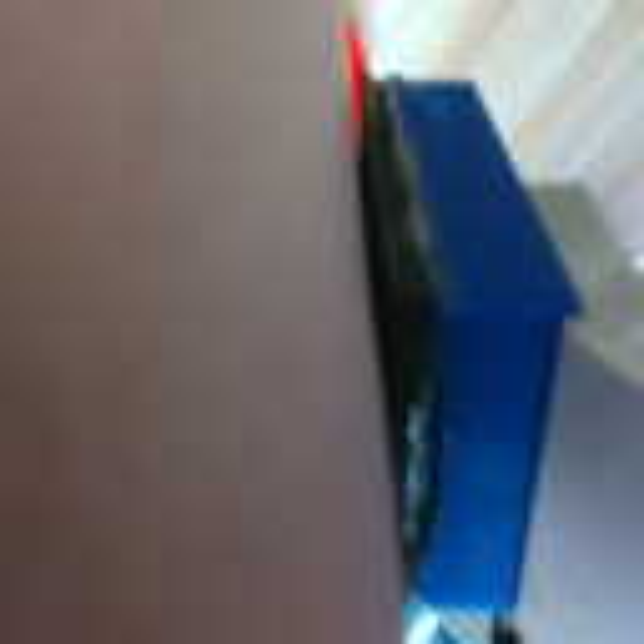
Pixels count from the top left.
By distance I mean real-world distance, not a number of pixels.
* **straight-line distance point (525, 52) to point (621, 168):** 15 cm.
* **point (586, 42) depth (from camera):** 58 cm.
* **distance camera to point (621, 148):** 63 cm.
